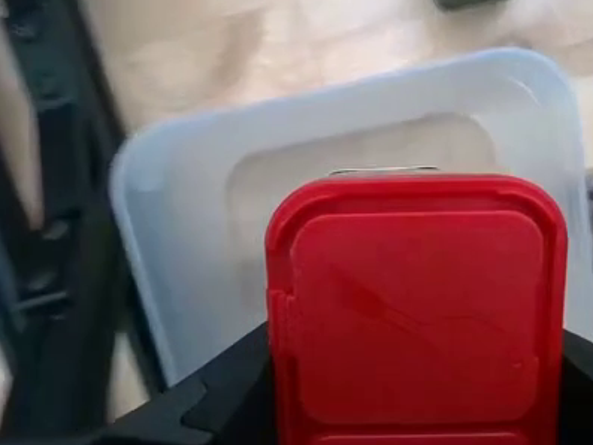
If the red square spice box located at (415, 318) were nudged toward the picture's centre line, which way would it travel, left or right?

Left

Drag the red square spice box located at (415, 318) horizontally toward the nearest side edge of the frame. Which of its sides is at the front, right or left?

Right

